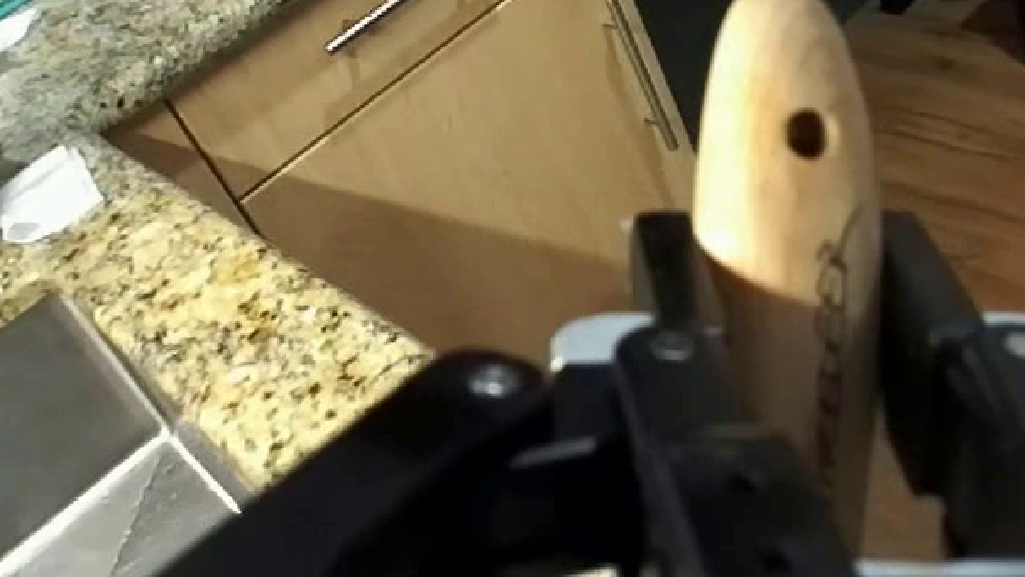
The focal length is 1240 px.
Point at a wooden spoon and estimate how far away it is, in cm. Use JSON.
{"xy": [783, 115], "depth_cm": 15.0}
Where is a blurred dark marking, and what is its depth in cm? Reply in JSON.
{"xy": [838, 320], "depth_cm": 15.1}
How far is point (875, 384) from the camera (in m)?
0.158
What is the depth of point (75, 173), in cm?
84.5
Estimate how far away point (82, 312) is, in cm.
77.5
